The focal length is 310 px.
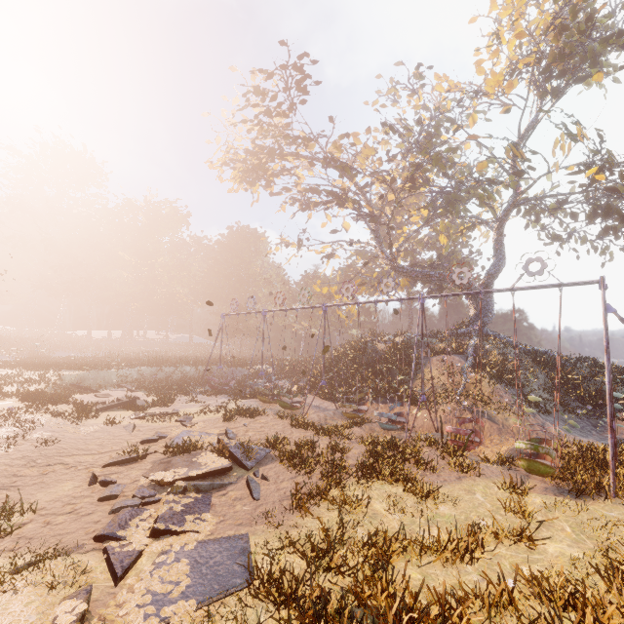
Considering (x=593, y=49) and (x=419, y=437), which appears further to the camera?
(x=593, y=49)

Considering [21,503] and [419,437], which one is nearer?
[21,503]

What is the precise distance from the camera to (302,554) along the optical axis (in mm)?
5414

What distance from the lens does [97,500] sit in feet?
24.0

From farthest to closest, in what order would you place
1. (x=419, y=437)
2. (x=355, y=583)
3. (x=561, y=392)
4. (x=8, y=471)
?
(x=561, y=392) > (x=419, y=437) > (x=8, y=471) > (x=355, y=583)

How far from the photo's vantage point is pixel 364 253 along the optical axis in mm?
49656

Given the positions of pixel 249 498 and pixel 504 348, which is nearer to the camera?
pixel 249 498

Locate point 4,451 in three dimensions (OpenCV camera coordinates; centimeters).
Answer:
(-924, 420, 937)

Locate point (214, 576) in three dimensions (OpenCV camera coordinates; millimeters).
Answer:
(-1603, 4332, 5105)

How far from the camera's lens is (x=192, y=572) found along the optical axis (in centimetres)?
518

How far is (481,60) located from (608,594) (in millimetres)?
32098

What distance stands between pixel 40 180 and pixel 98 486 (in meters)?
78.0

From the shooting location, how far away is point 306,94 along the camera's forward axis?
72.2 feet

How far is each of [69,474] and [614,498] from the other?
14.7 meters

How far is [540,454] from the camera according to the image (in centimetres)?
1079

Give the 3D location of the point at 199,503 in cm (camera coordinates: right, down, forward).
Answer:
(-265, 450, 733)

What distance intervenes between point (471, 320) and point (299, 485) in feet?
76.3

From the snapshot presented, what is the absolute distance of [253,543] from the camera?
6020 millimetres

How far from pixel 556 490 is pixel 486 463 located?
6.26 ft

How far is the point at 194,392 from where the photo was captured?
75.4ft

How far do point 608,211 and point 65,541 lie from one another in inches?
1464

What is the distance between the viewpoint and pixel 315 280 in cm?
7062

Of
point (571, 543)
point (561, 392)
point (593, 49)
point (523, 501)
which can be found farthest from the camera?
point (593, 49)
